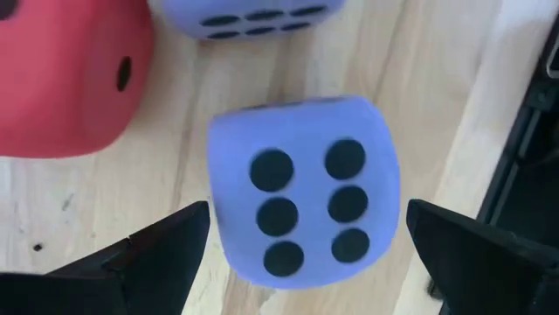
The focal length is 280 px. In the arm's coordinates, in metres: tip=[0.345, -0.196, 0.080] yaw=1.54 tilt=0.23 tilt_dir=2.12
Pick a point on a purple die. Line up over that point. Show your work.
Purple die: pixel (300, 189)
Going straight down, the gripper lands at: (307, 209)
Error right in the image ≈ -0.004 m
Error up in the image ≈ 0.011 m
Image right, in the arm's axes = (cos(yaw), sin(yaw)) = (cos(1.54), sin(1.54)) = (0.031, 1.000)
Image up, in the arm's axes = (-sin(yaw), cos(yaw)) = (-1.000, 0.031)
Move = error right * image right + error up * image up = -0.004 * (0.031, 1.000) + 0.011 * (-1.000, 0.031) = (-0.011, -0.004) m
Goal = tip + move = (0.345, -0.196) + (-0.011, -0.004) = (0.334, -0.200) m
Distance to move = sqrt((-0.011)^2 + (-0.004)^2) = 0.012 m
Lined up already (within 0.02 m)? 0.012 < 0.02, so yes
